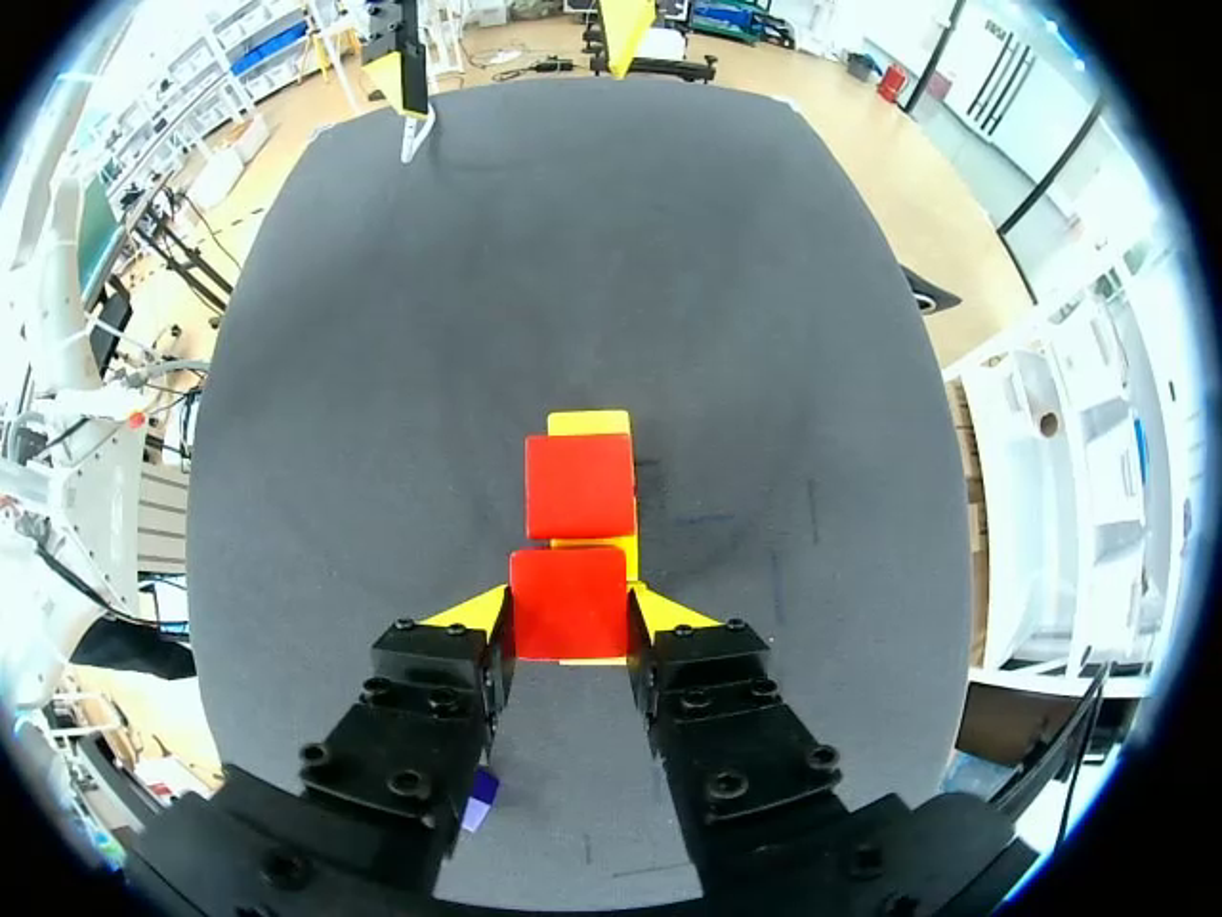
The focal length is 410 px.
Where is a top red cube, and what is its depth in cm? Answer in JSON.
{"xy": [579, 476], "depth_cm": 11.3}
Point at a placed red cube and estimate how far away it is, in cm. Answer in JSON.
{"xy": [569, 591], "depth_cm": 12.6}
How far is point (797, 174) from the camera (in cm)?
31.1
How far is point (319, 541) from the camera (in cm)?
22.1
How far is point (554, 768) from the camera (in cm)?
18.6
